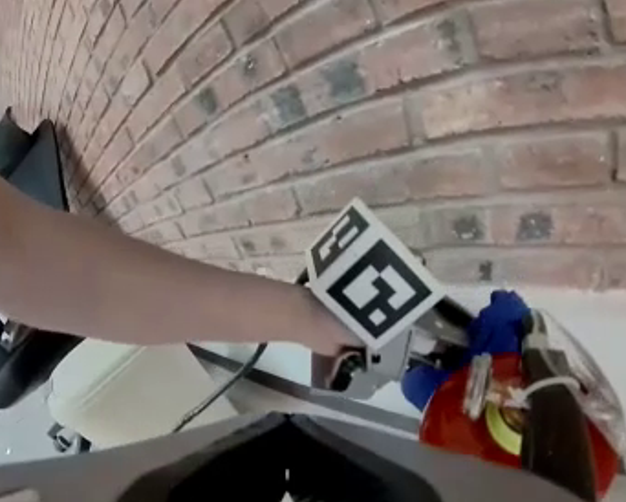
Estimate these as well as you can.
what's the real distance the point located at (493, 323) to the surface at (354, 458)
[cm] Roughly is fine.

21 cm

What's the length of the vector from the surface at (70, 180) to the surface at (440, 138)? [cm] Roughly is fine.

132 cm

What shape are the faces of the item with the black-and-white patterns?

The patterned faces are square.

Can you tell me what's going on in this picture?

An arm reaches in front of a brick wall, near a device with black-and-white square markers and a cluster of red, blue and clear items.

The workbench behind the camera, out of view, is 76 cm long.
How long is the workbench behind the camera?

76 cm long

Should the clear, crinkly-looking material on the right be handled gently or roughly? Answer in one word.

Gently

